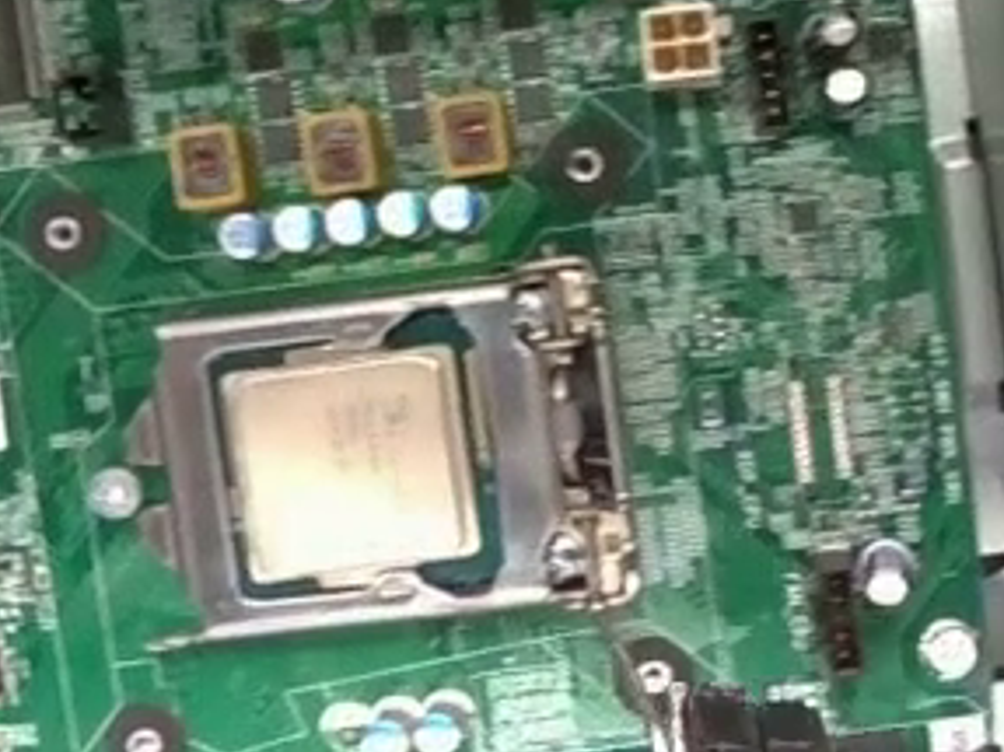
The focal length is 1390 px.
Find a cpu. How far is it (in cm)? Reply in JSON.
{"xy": [351, 459], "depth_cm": 19.7}
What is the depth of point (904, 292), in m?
0.203
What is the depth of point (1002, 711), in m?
0.216
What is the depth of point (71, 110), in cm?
19.2
